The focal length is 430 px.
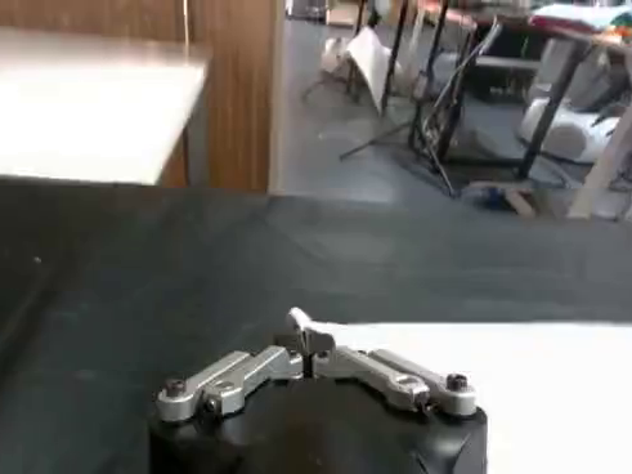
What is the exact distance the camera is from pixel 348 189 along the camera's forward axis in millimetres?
2216

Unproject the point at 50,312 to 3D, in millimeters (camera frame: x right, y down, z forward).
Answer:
(-171, 49, 261)

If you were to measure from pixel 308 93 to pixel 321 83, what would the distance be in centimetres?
32.0

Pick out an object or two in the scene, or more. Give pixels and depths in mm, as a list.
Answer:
- shirt (569,388): 241 mm

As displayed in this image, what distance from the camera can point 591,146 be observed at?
269.6 centimetres

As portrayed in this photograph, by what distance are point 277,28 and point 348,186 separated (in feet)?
5.048

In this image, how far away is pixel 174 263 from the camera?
313mm

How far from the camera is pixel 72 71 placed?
2.248 feet

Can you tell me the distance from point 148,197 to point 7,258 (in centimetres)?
12.3

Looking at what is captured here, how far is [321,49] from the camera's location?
4625 millimetres

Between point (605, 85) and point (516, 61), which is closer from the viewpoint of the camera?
point (605, 85)

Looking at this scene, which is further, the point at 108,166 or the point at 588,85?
the point at 588,85

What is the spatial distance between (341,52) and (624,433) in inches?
158.69

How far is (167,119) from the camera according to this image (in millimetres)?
559

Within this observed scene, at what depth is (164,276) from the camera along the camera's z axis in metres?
0.300

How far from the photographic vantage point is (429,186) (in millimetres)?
2327

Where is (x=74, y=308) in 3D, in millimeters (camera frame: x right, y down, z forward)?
(-158, 47, 265)

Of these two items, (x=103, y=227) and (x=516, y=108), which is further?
(x=516, y=108)
